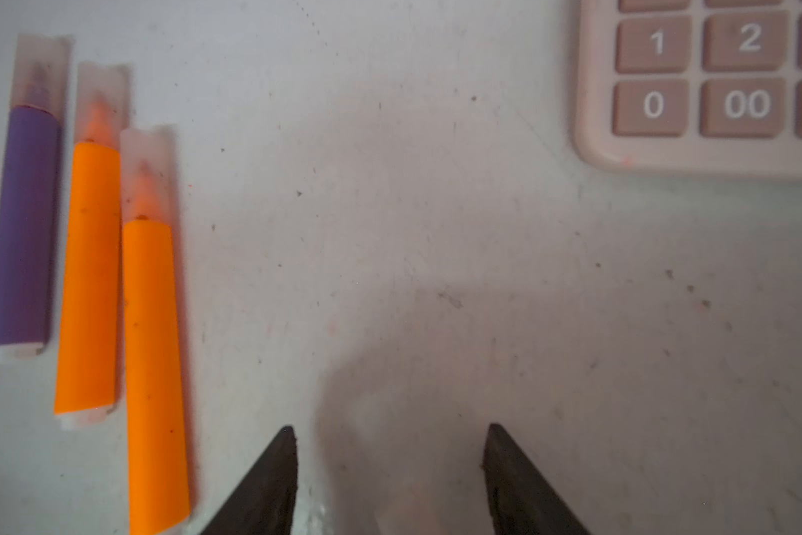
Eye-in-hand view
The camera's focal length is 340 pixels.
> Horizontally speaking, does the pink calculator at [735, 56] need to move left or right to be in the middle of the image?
left
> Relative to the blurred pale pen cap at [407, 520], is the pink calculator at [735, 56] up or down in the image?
up
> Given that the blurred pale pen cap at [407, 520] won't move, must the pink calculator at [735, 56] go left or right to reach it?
left
